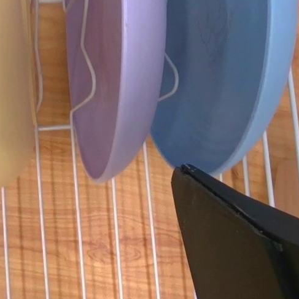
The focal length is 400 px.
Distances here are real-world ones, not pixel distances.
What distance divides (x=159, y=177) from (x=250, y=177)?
8.0cm

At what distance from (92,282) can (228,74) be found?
21.4cm

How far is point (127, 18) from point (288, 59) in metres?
0.074

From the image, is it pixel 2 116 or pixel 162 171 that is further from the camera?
pixel 162 171

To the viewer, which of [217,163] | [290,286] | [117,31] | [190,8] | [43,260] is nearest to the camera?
[290,286]

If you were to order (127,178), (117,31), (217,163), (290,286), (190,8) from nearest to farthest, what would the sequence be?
(290,286)
(117,31)
(217,163)
(190,8)
(127,178)

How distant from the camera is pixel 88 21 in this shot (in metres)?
0.268

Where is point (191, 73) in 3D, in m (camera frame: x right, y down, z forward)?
(0.028, -0.052, 0.276)

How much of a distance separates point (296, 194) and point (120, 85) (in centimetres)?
26.0

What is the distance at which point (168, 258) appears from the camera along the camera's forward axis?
0.358 metres

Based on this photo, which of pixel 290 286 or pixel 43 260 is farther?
pixel 43 260

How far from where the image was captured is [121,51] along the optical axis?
0.159m

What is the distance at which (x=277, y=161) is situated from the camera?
38.2cm

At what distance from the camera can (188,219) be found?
133mm

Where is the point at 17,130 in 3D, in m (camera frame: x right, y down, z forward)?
(-0.063, -0.009, 0.183)

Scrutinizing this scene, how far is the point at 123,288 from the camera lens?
347 mm

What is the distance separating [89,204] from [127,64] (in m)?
0.207

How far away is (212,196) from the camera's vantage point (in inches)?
4.38

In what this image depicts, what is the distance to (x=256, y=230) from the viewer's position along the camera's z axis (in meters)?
0.089

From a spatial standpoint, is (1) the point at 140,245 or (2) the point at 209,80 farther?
(1) the point at 140,245

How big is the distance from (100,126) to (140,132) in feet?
0.173

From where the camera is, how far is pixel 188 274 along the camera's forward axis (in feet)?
1.183

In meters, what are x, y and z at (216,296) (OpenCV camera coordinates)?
(0.017, 0.038, 0.111)
